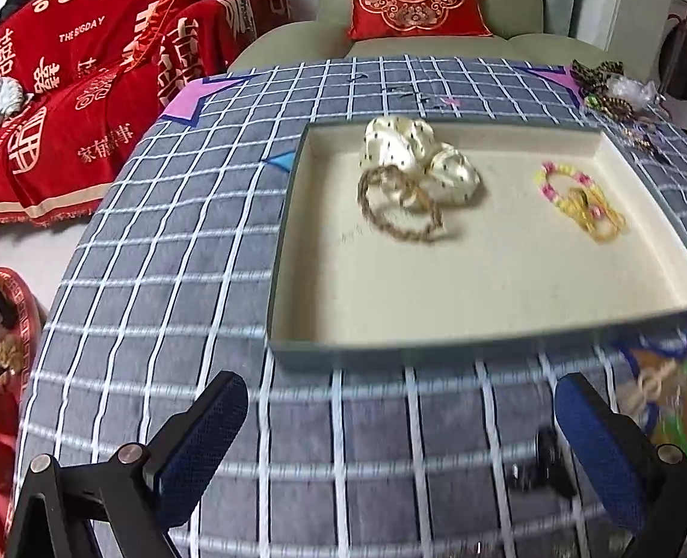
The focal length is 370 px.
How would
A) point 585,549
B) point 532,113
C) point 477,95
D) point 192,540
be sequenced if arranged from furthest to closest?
point 477,95 > point 532,113 > point 192,540 > point 585,549

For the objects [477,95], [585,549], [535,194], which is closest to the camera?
[585,549]

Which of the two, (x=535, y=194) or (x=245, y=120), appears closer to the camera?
(x=535, y=194)

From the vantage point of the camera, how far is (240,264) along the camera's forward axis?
25.8cm

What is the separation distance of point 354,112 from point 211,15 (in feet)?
2.257

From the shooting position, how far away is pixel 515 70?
0.449 meters

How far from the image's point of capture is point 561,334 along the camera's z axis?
16.7cm

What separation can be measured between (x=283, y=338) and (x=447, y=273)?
11.0cm

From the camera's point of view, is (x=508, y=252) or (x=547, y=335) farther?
(x=508, y=252)

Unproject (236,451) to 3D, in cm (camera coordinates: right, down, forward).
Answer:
(-6.0, 9.2, 17.9)

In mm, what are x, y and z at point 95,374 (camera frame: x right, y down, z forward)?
(-176, 66, 212)

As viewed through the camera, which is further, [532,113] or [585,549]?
[532,113]

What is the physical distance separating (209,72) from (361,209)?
2.733 feet

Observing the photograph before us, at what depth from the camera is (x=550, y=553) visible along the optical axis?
0.407 ft

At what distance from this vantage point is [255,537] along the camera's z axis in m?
0.150

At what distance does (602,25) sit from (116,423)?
154.0 cm

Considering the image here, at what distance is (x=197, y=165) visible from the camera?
348 mm

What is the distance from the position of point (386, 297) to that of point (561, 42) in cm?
104.1

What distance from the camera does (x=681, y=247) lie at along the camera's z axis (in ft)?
0.628

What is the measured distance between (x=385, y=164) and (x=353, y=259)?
0.230 ft

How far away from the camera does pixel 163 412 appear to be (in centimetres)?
19.4

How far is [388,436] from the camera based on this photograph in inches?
6.95

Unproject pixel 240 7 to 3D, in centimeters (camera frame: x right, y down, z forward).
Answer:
(-32.9, -76.3, 82.8)
